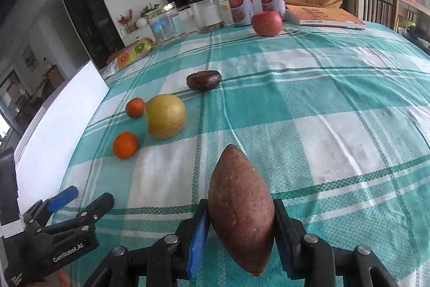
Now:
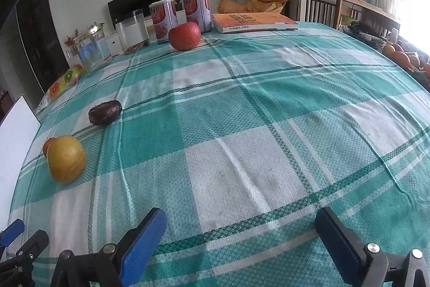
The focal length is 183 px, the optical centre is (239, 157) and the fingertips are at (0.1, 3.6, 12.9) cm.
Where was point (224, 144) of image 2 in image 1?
[325, 120]
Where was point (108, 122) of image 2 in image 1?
[207, 89]
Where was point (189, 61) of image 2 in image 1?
[277, 47]
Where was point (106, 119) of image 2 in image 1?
[208, 85]
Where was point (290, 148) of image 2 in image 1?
[373, 132]
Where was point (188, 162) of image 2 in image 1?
[299, 130]
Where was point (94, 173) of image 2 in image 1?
[197, 131]
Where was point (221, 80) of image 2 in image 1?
[312, 68]
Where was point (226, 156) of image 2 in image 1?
[328, 129]
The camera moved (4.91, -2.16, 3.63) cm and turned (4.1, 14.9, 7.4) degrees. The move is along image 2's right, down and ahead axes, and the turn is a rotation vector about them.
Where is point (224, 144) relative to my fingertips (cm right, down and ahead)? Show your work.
Match in image 1: (325, 120)
Lens distortion: too large to triangulate
Estimated depth ≈ 15.1 cm
Right of the camera = (x - centre x) · depth / focal length = (224 - 239) · 15.1 / 183 = -1.2 cm
Down from the camera = (y - centre y) · depth / focal length = (144 - 157) · 15.1 / 183 = -1.1 cm
Offset = (right, down, depth) - fingertips = (-1.2, -1.1, 15.1) - (0.1, 3.6, 12.9) = (-1.3, -4.7, 2.2) cm
If I closed now, would that point be between the fingertips? no
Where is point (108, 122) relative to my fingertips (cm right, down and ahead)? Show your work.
Match in image 1: (207, 89)
Lens distortion: too large to triangulate
Estimated depth ≈ 17.1 cm
Right of the camera ≈ -15.5 cm
Down from the camera ≈ -4.1 cm
Offset = (right, down, depth) - fingertips = (-15.5, -4.1, 17.1) - (0.1, 3.6, 12.9) = (-15.6, -7.7, 4.2) cm
If I closed now, would that point be between the fingertips? no
